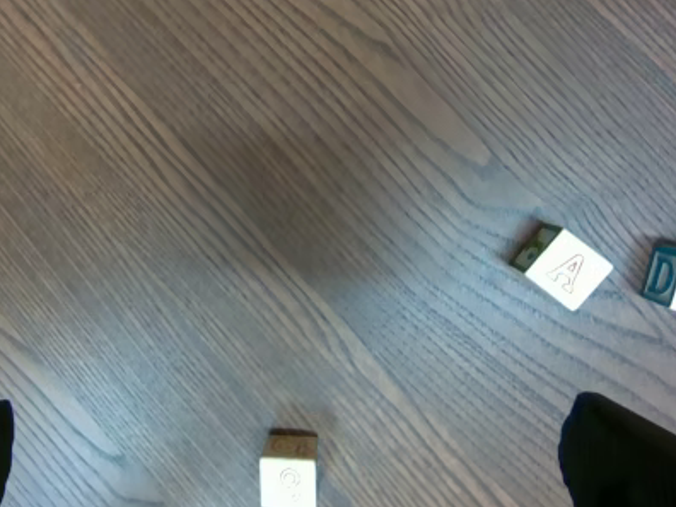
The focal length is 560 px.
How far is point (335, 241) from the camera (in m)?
0.31
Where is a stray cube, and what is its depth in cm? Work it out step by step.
Location: (287, 463)
Endpoints: (260, 472), (314, 472)
Size in pixels = 314 − 260 = 54 px
Physical size ≈ 3.0 cm
Depth = focal length × physical size / size in pixels = 560 × 3.0 / 54 = 31.1 cm
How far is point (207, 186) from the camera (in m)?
0.32
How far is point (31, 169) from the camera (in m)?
0.34
